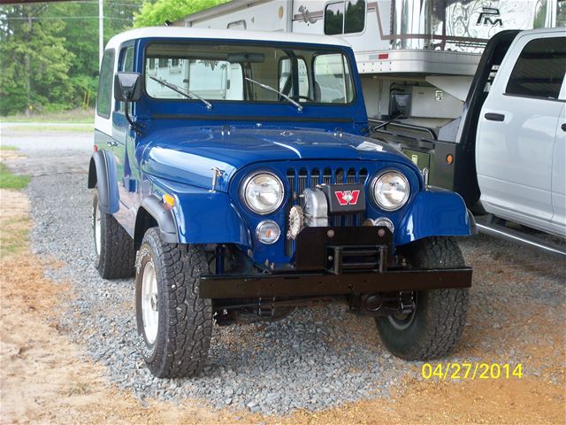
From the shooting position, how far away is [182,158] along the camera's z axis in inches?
168

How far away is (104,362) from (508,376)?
2360mm

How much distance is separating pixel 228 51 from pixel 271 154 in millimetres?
1567

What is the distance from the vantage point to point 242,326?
5.03 meters

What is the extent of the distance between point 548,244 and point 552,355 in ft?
4.27

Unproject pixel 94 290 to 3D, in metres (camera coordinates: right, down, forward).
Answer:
(-1.47, 0.61, 5.85)

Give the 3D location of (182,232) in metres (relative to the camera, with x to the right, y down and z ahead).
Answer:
(-0.50, 0.10, 3.72)

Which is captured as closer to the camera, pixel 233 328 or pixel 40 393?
pixel 40 393

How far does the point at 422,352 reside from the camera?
4.41 m

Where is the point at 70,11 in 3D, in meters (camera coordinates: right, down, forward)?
(-10.56, -9.99, 37.38)

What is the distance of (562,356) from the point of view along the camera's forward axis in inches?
186

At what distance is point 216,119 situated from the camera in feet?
16.5

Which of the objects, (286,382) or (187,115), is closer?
(286,382)

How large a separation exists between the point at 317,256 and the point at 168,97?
5.80ft

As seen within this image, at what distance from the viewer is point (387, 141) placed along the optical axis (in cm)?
848

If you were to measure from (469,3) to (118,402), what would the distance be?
619 centimetres

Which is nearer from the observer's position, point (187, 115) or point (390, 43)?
point (187, 115)

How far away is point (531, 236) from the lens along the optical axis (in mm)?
6027

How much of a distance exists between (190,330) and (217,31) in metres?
2.29

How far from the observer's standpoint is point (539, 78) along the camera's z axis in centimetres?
609

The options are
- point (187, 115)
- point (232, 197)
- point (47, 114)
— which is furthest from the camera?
point (47, 114)

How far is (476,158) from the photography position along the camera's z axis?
661 centimetres

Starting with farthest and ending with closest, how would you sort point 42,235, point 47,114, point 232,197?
1. point 47,114
2. point 42,235
3. point 232,197
